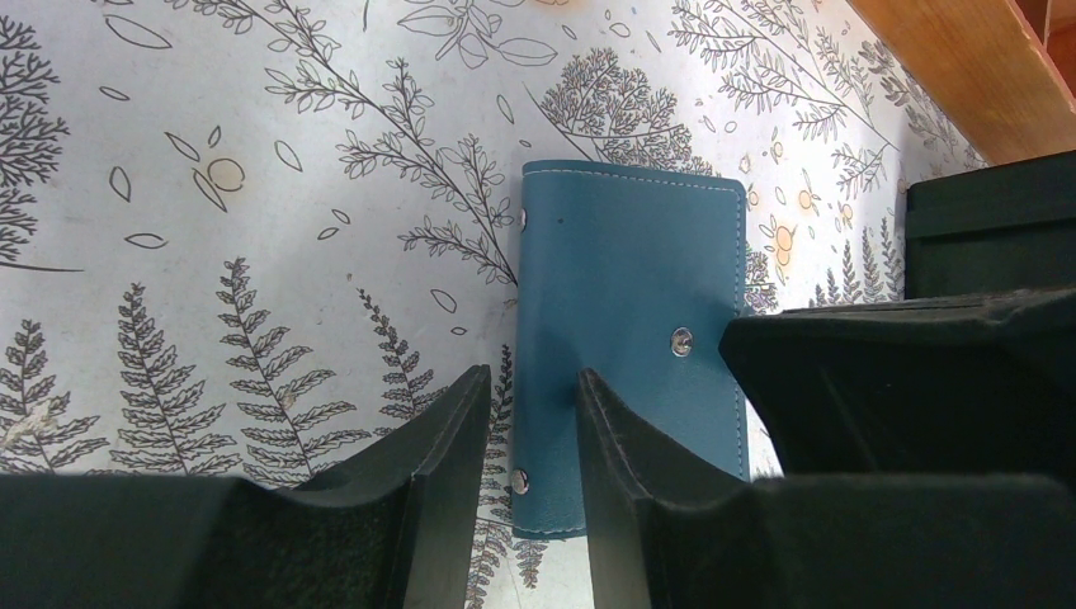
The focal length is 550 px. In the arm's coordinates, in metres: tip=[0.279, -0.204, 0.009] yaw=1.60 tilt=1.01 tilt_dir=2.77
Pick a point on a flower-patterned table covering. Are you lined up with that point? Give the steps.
Flower-patterned table covering: pixel (267, 151)
Spot straight below the gripper: (532, 378)
Offset right in the picture ~ -0.065 m
Offset up in the picture ~ 0.055 m
Picture right, in the arm's axes = (cos(yaw), sin(yaw)) = (cos(1.60), sin(1.60)) = (-0.029, 1.000)
Picture up, in the arm's axes = (-sin(yaw), cos(yaw)) = (-1.000, -0.029)
Move = offset right * picture right + offset up * picture up = -0.065 * (-0.029, 1.000) + 0.055 * (-1.000, -0.029) = (-0.053, -0.067) m
New position = tip + move = (0.279, -0.204) + (-0.053, -0.067) = (0.226, -0.271) m
Length of the move = sqrt((-0.053)**2 + (-0.067)**2) = 0.085 m
Lined up (within 0.02 m)? 0.085 >= 0.02, so no
